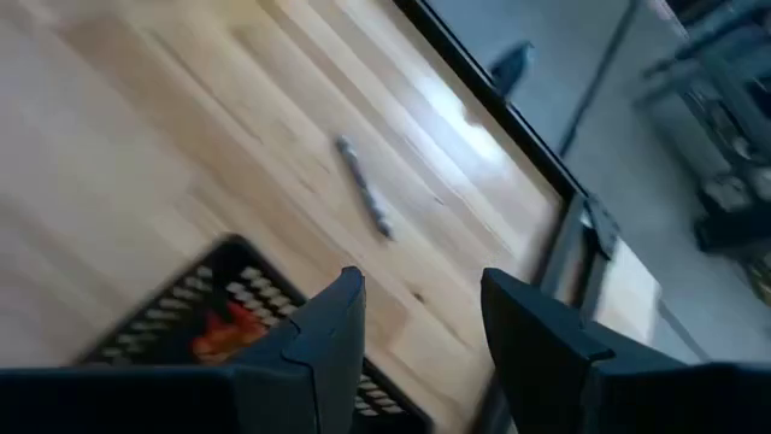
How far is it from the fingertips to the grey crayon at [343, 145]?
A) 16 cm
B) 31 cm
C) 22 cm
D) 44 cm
C
